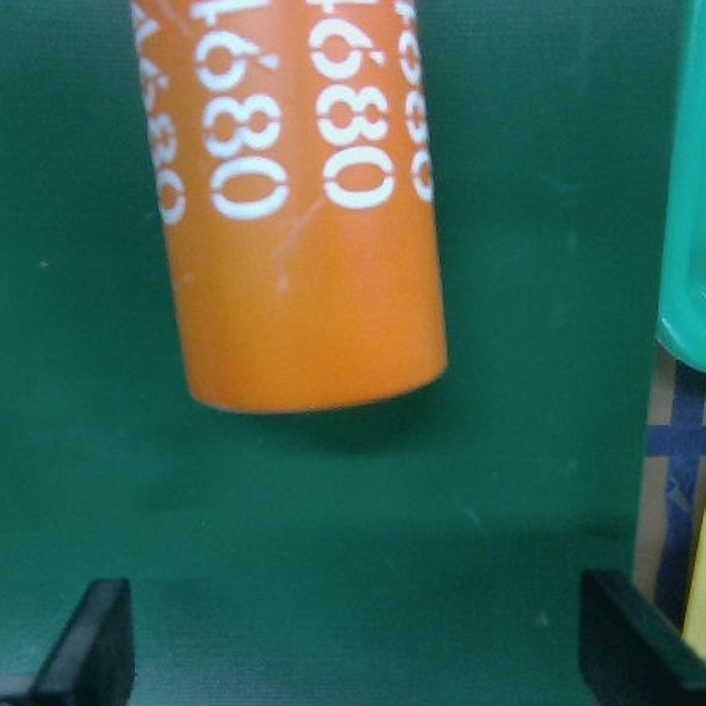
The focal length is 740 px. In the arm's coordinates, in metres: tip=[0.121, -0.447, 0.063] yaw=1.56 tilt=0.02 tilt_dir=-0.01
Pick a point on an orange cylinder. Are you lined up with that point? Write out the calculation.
Orange cylinder: pixel (281, 51)
Spot straight below the gripper: (351, 590)
Offset right in the image ≈ -0.011 m
Offset up in the image ≈ 0.102 m
Image right, in the arm's axes = (cos(yaw), sin(yaw)) = (cos(1.56), sin(1.56)) = (0.011, 1.000)
Image up, in the arm's axes = (-sin(yaw), cos(yaw)) = (-1.000, 0.011)
Move = offset right × image right + offset up × image up = -0.011 × (0.011, 1.000) + 0.102 × (-1.000, 0.011) = (-0.102, -0.010) m
Goal = tip + move = (0.121, -0.447) + (-0.102, -0.010) = (0.019, -0.457) m
Length of the move = √((-0.102)² + (-0.010)²) = 0.102 m
Lined up (within 0.02 m)? 0.102 ≥ 0.02, so no
